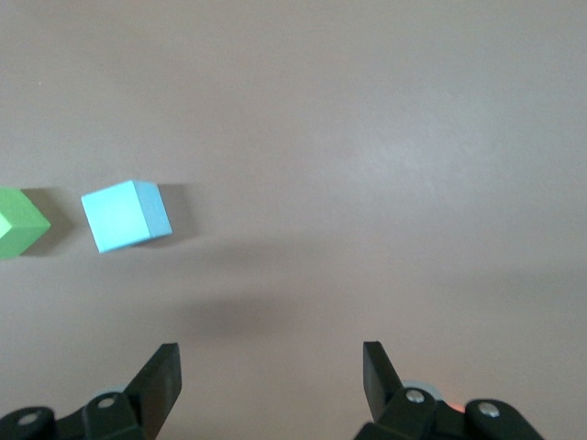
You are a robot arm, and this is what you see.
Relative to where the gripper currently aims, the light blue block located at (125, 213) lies sixteen centimetres left and five centimetres up.
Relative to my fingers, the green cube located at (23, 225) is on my left.
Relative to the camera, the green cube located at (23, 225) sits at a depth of thirty-nine centimetres.
